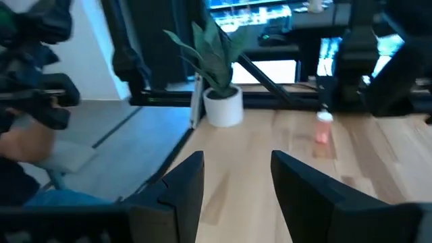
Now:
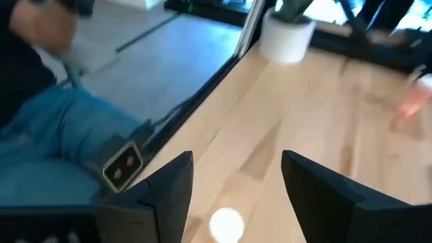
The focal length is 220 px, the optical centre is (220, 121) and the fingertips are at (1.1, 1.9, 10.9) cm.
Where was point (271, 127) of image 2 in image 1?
[221, 180]
